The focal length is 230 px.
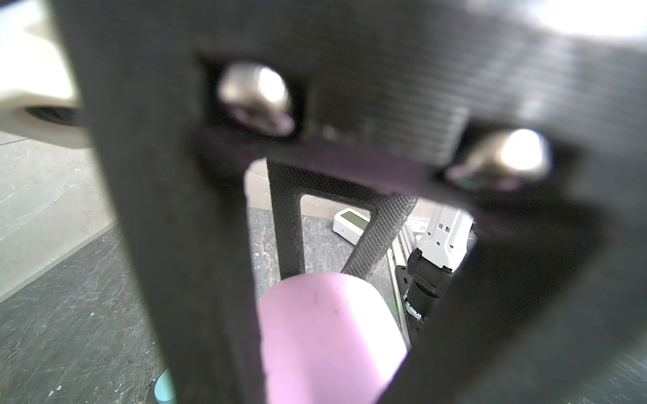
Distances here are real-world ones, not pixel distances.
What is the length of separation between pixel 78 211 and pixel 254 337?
736mm

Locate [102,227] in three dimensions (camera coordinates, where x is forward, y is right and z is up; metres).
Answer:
(0.576, -0.566, -0.087)

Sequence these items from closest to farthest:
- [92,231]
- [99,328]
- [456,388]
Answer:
[456,388]
[99,328]
[92,231]

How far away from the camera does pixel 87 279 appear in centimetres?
44.2

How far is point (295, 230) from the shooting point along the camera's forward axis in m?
0.094

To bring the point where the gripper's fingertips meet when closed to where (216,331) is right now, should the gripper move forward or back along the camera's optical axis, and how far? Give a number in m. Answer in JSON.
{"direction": "back", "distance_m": 0.055}

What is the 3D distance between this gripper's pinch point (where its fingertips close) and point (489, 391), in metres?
0.065

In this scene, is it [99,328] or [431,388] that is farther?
[99,328]

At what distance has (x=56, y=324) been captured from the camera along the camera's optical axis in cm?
36.8

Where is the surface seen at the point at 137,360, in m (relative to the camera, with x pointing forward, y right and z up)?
(0.338, -0.278, -0.237)

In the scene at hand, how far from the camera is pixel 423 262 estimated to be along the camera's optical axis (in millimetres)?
390

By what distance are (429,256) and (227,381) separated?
0.396 metres

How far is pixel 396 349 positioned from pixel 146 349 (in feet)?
1.484

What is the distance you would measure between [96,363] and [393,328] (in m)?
0.479

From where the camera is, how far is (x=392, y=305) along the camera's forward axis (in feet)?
1.522

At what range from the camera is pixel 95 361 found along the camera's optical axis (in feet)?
1.088

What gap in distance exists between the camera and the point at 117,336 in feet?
1.188

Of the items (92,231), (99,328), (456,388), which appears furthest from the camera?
(92,231)

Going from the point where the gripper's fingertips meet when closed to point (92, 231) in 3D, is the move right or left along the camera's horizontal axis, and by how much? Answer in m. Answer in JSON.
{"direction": "left", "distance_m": 0.568}

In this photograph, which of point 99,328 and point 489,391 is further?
point 99,328

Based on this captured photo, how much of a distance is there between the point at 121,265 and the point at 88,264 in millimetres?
63

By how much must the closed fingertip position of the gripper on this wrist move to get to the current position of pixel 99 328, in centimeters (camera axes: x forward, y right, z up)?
(27.5, -36.7, -16.1)

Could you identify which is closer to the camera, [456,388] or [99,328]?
[456,388]

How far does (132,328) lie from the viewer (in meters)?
0.376

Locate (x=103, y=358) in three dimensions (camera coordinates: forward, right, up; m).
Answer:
(0.336, -0.328, -0.234)

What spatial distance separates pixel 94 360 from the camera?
0.333 m

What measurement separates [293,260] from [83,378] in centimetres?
44.5
